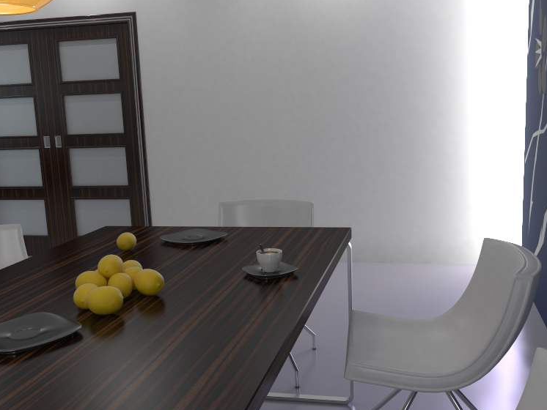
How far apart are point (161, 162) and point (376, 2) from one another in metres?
2.15

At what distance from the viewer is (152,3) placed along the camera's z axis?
5.26m

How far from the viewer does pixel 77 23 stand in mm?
5433

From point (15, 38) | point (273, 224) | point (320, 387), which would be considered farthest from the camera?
point (15, 38)

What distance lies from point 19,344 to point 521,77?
421 cm

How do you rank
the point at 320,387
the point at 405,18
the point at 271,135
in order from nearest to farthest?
the point at 320,387, the point at 405,18, the point at 271,135

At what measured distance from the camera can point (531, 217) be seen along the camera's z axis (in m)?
4.16

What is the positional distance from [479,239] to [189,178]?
2383 mm

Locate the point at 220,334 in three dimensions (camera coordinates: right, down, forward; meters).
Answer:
(-0.13, 0.31, 1.53)

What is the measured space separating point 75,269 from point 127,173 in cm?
347

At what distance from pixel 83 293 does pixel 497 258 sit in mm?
1381

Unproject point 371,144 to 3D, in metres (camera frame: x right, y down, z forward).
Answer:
(0.76, -0.47, 5.05)

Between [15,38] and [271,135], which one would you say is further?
[15,38]

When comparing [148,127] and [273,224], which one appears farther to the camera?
[148,127]

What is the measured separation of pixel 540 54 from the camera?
390 cm

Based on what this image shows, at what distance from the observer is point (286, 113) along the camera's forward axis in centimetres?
516

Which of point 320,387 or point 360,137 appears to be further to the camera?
point 360,137

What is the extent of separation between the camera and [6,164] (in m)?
5.86

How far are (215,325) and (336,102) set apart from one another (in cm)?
369

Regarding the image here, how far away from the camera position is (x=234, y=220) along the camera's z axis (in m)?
3.42

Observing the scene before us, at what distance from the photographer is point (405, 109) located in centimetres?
495

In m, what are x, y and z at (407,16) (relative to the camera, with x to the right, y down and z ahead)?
(0.99, -1.40, 4.84)

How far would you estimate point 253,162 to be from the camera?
529 centimetres
